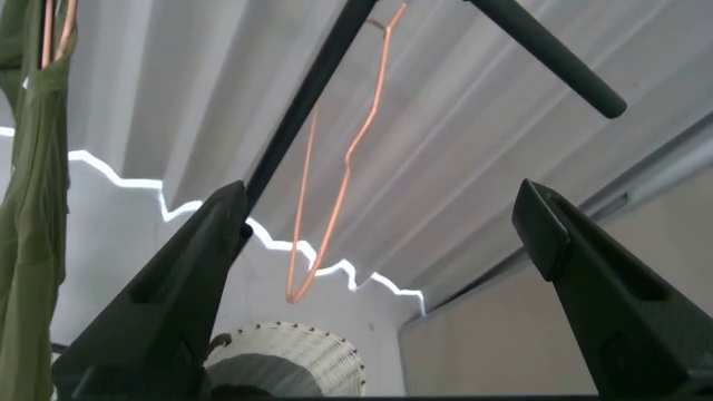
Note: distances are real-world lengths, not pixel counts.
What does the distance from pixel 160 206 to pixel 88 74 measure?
0.453 metres

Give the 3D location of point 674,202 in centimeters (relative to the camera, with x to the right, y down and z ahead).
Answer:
(79.6, 0.9, 89.1)

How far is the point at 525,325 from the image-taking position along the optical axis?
109.3 cm

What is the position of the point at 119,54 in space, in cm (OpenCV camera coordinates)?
(-61.8, -38.0, 93.9)

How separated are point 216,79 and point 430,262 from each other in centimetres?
102.2

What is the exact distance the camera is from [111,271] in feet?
3.360

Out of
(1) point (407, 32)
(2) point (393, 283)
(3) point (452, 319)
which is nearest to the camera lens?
(1) point (407, 32)

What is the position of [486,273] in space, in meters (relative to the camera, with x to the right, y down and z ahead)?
(0.537, 0.306, 1.477)

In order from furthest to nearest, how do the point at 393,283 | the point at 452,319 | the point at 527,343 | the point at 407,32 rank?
the point at 393,283 → the point at 452,319 → the point at 527,343 → the point at 407,32

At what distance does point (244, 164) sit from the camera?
114.7 cm

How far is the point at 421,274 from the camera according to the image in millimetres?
1541

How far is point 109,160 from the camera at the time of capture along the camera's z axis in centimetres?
117.1

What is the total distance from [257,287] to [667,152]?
136.8 centimetres

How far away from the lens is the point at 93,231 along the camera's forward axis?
1065mm

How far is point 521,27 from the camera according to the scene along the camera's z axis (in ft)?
1.271

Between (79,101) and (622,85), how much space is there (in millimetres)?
1511

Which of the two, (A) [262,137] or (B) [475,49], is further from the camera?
(A) [262,137]

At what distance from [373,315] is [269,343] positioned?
76.3 cm

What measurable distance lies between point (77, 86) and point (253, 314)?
0.845 meters

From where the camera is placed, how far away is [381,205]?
123.3 centimetres

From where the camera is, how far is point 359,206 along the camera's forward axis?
1.258 m

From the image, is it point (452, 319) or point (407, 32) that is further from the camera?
point (452, 319)
